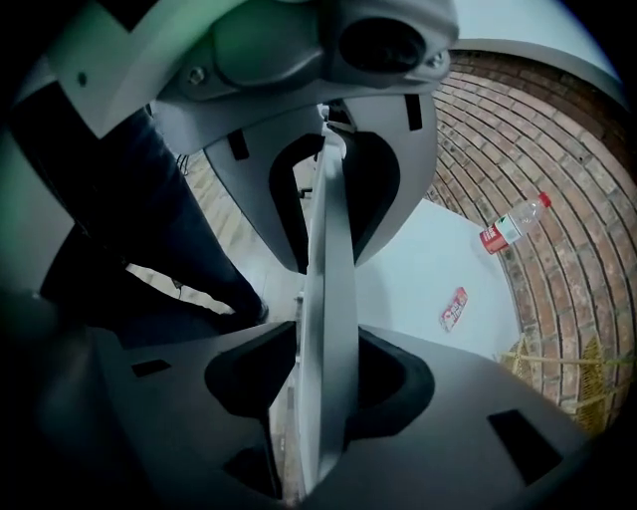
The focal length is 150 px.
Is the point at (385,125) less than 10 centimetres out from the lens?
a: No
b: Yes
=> b: Yes
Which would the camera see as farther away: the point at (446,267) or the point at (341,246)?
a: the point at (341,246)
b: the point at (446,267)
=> b: the point at (446,267)
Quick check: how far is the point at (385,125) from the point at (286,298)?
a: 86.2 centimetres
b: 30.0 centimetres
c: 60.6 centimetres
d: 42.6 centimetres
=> a: 86.2 centimetres
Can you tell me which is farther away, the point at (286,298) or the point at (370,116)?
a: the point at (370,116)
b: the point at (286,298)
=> b: the point at (286,298)
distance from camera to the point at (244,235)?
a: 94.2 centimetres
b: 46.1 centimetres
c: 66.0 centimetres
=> a: 94.2 centimetres
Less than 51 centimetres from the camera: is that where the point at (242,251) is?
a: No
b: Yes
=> a: No
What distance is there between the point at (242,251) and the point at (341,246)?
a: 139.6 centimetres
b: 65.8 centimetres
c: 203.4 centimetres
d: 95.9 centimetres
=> d: 95.9 centimetres
